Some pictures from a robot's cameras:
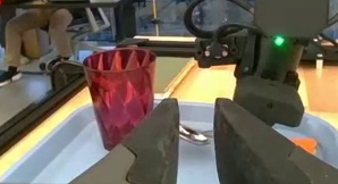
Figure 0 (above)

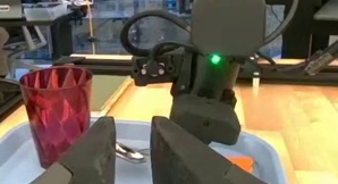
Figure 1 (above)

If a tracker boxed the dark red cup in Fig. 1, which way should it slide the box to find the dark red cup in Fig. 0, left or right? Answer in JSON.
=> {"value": "right"}
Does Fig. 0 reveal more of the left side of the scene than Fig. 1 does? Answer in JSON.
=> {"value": "yes"}
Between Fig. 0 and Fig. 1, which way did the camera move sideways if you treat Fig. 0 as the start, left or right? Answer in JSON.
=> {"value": "right"}
